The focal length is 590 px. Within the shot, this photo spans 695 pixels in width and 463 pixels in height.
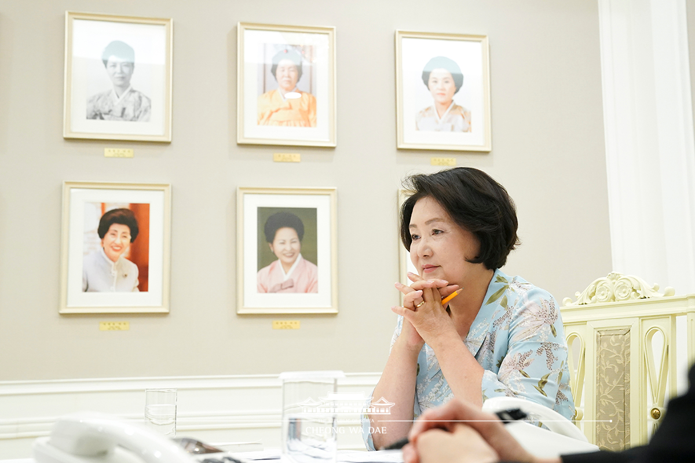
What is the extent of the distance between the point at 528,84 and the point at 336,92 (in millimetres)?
1317

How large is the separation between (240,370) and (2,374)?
51.4 inches

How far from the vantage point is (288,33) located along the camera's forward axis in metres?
3.76

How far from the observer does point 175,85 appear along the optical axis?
363 centimetres

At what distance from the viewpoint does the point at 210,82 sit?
3.67 meters

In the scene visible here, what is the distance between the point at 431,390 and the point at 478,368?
0.23m

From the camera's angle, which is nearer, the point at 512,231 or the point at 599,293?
the point at 512,231

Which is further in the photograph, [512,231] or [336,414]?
[512,231]

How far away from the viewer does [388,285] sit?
12.1 ft

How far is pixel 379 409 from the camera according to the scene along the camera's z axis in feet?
5.42

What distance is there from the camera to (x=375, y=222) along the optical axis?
3742mm

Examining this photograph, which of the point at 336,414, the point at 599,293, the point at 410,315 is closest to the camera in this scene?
the point at 336,414

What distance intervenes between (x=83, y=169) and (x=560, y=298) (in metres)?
3.07

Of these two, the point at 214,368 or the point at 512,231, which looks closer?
the point at 512,231

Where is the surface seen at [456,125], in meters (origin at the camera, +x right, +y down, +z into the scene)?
(0.71, -0.69, 3.84)

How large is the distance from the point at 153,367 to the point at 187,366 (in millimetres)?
193

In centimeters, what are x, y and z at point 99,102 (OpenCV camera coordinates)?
(-149, -77, 354)

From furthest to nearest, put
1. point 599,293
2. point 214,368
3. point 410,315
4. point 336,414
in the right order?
1. point 214,368
2. point 599,293
3. point 410,315
4. point 336,414

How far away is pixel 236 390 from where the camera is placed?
346 centimetres

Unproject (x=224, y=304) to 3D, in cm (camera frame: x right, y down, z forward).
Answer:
(-74, 44, 353)

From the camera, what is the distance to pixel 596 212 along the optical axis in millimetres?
3947

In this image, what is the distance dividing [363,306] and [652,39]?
8.54ft

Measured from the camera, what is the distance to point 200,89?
12.0 feet
